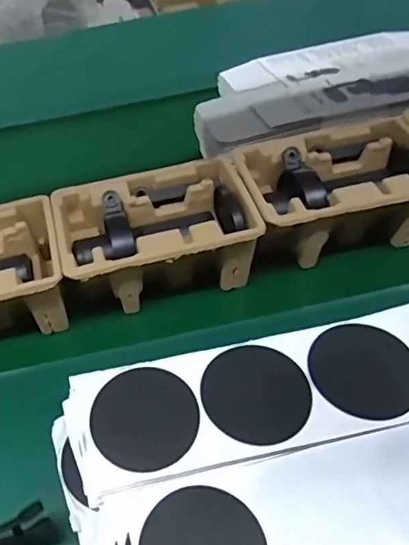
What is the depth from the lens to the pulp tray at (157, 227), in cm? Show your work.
Edges: (60, 266), (264, 222)
Physical size parallel to the image plane ≈ 25.5 cm
Apparent size = sqrt((264 - 60)^2 + (266 - 222)^2) = 209 px
Focal length ≈ 520 px
Distance = focal length * physical size / apparent size = 520 * 25.5 / 209 = 63.4 cm
